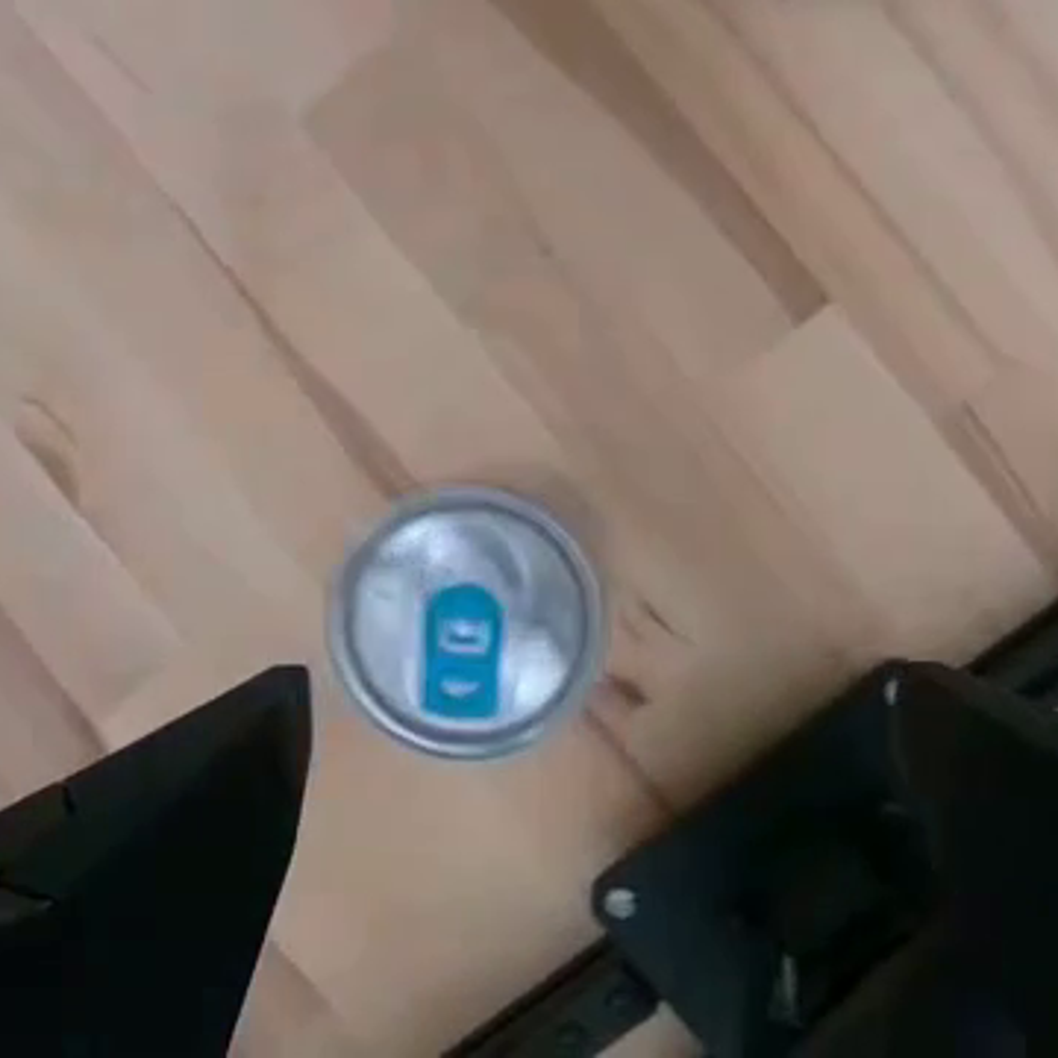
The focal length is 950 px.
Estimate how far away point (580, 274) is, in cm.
29.6
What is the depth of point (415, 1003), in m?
0.32
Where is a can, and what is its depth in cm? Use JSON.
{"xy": [462, 598], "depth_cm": 17.4}
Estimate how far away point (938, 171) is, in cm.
28.4
